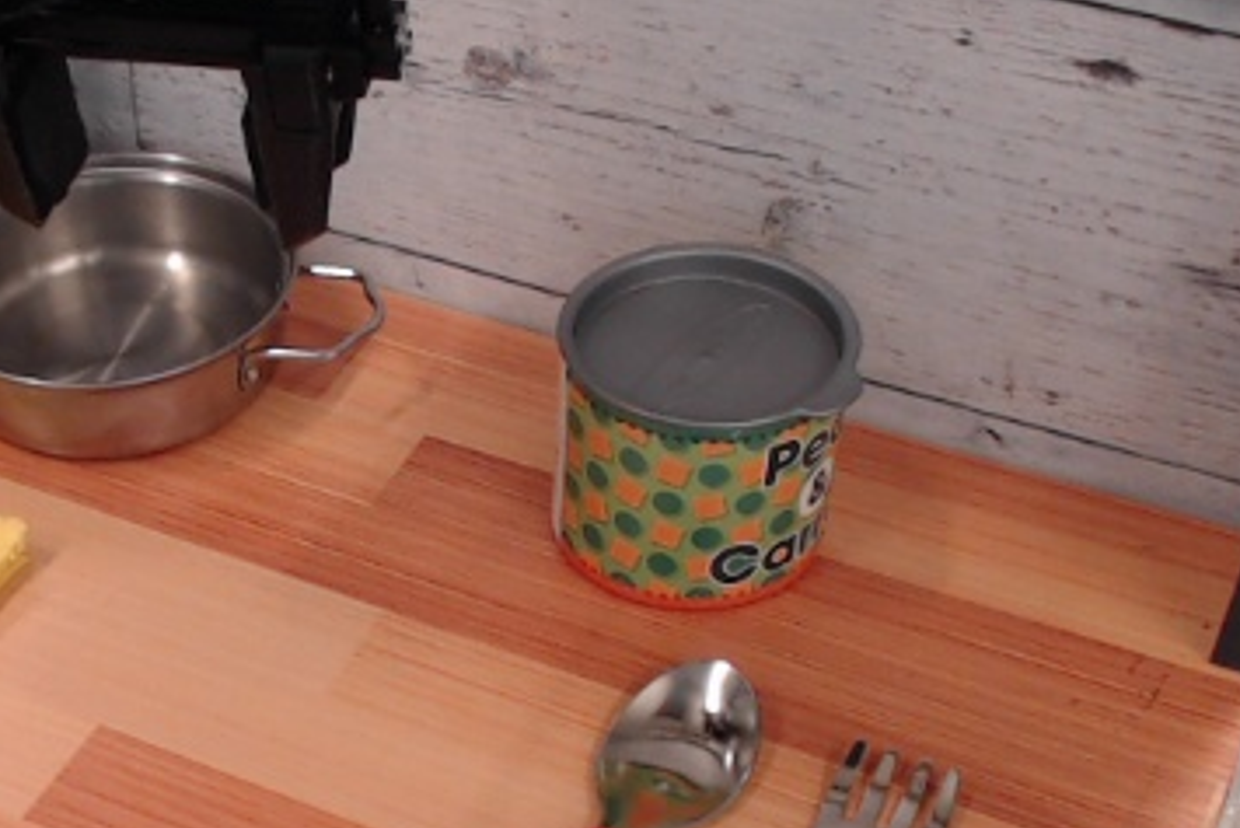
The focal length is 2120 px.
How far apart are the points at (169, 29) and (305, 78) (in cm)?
2.9
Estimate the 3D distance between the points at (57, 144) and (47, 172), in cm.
0.7
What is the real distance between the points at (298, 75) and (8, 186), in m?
0.074
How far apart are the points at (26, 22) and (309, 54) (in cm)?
5.7
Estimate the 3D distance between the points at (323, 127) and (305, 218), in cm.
2.6
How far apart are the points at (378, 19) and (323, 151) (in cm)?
2.7
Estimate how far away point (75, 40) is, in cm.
39.1
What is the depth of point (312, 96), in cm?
37.7
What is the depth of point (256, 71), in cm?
37.4
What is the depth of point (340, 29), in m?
0.377
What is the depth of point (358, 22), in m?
0.376
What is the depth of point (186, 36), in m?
0.384
